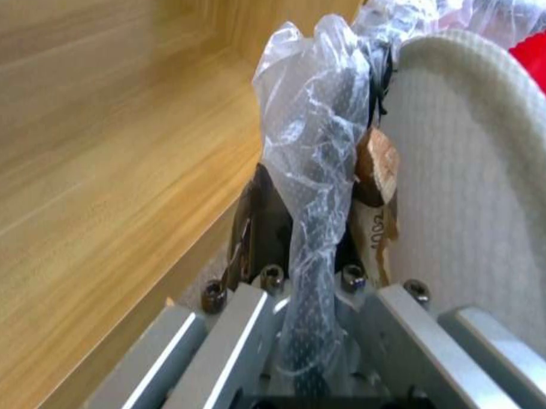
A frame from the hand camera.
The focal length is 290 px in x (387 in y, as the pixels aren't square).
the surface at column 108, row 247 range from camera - 11 inches
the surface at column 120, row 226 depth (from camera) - 12 inches
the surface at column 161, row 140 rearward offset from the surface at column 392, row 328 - 11 inches
